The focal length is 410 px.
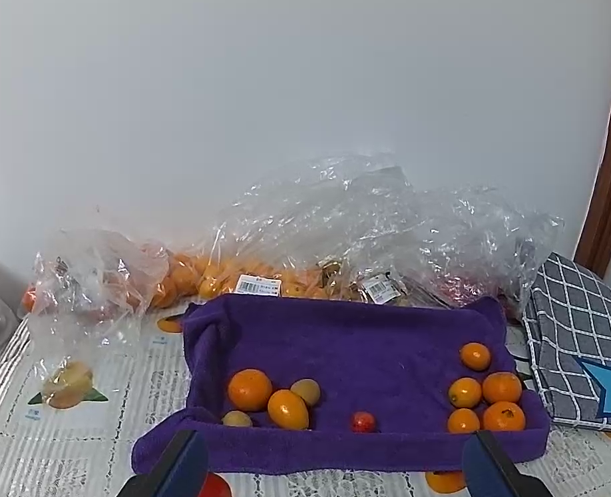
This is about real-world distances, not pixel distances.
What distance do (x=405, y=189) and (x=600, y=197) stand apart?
432 millimetres

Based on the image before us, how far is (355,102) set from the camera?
1.845 feet

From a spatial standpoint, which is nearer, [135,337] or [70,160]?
[135,337]

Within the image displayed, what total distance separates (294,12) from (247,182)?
0.839ft

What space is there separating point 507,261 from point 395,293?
15.8 cm

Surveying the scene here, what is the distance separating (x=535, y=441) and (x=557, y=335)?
0.21 m

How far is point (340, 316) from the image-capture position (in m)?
0.48

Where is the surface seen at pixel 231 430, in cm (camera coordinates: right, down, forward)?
(-5.9, 13.7, 28.8)

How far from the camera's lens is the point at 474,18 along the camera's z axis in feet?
1.73

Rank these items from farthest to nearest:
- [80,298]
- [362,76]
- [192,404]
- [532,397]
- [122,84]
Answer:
[362,76] > [122,84] > [80,298] > [532,397] > [192,404]

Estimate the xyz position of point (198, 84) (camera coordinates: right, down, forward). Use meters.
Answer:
(-0.147, -0.229, 0.520)

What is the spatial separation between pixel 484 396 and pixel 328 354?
174 mm

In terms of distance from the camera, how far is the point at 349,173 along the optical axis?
59.0 cm

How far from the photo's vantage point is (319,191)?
56.7 cm

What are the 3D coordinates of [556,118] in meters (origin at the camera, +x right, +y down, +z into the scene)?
(0.431, -0.253, 0.606)

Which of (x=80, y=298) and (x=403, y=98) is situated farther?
(x=403, y=98)

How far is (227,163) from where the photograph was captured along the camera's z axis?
56.7 cm

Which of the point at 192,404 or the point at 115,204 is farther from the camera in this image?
the point at 115,204

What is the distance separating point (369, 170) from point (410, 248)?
0.13m

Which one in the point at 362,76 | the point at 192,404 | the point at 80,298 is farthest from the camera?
the point at 362,76

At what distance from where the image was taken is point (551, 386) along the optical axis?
0.38 metres

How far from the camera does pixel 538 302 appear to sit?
1.594 ft

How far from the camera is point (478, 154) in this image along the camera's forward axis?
617mm
